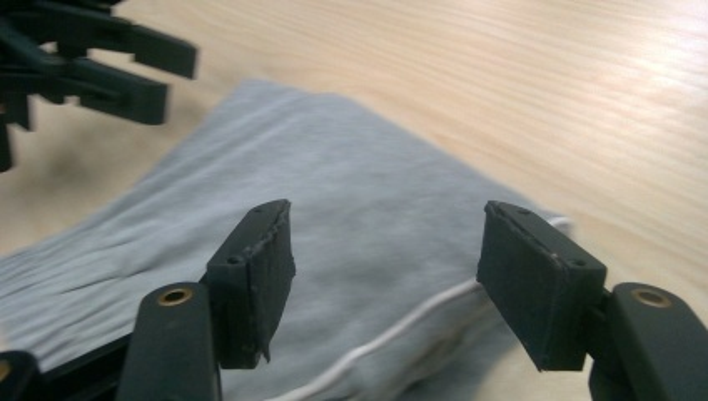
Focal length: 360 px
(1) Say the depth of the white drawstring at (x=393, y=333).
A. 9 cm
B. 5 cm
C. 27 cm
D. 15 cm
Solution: D.
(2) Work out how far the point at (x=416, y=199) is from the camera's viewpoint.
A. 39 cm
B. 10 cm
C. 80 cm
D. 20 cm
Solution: D.
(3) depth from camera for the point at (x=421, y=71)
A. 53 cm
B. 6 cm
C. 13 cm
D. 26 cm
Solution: D.
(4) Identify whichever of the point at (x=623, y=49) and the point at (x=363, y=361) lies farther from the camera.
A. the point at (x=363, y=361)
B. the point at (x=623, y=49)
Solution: B.
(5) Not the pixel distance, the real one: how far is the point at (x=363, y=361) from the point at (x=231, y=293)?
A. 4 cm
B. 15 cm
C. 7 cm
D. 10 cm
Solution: D.
